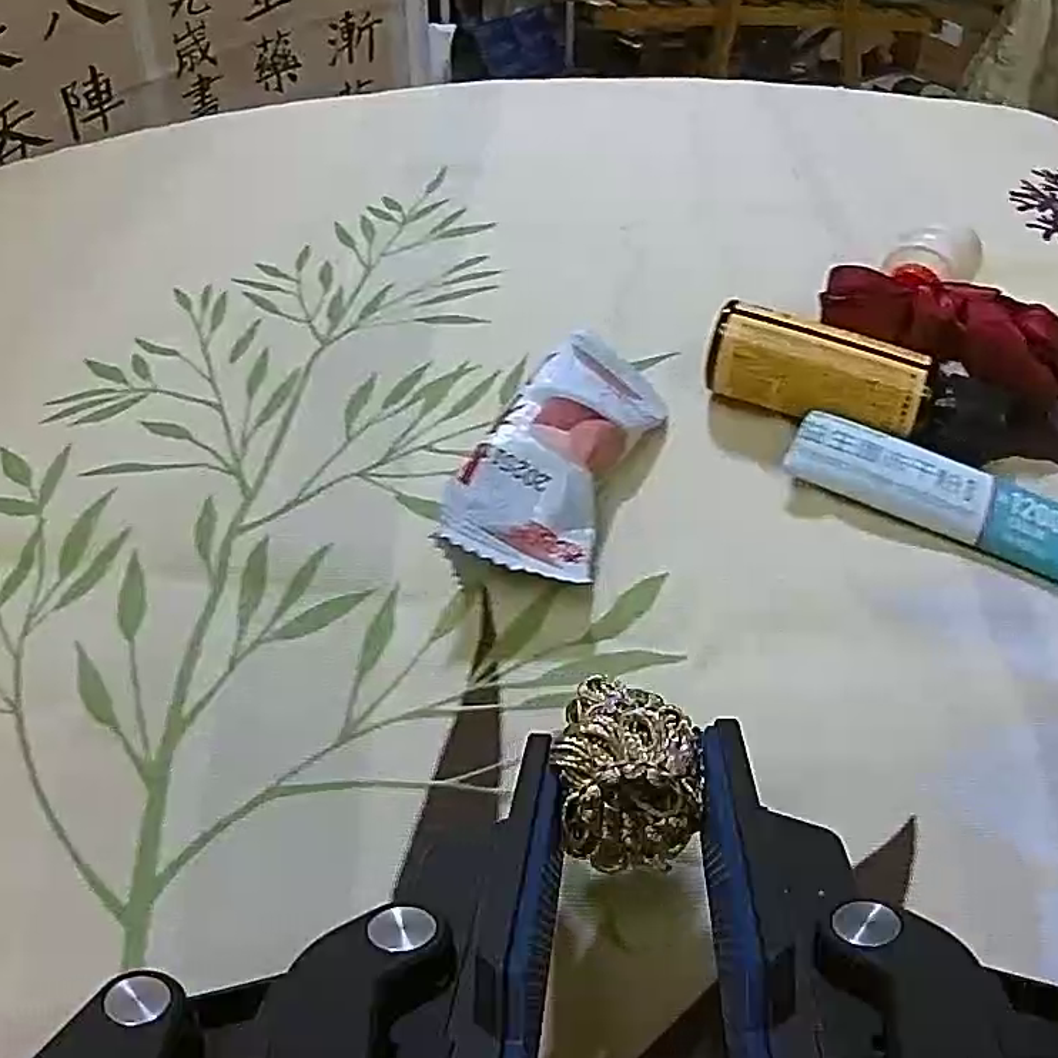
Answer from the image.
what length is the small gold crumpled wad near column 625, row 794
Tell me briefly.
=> It's 2.6 centimeters long.
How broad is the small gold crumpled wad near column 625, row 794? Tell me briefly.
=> Best guess: 1.8 centimeters.
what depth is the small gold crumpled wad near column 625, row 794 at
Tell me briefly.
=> Close to 10.7 centimeters.
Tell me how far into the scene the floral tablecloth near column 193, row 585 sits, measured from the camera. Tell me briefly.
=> Around 16.8 centimeters.
